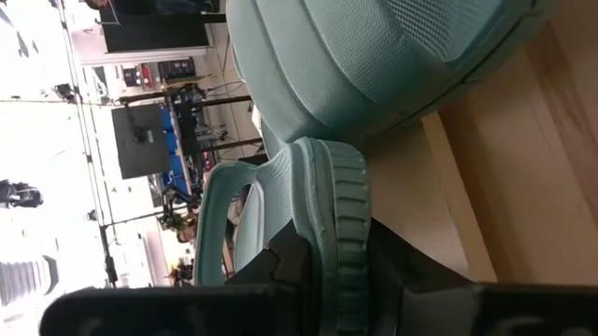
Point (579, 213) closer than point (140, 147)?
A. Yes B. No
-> A.
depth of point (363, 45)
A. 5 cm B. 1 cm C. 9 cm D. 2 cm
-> C.
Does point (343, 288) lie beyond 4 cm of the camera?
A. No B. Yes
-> B.
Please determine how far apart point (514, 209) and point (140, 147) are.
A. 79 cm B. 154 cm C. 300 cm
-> C.
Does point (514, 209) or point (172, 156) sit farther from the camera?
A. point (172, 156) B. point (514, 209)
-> A.
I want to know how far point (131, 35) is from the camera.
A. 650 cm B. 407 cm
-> B.
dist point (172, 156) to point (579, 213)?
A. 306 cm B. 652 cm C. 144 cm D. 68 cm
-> A.
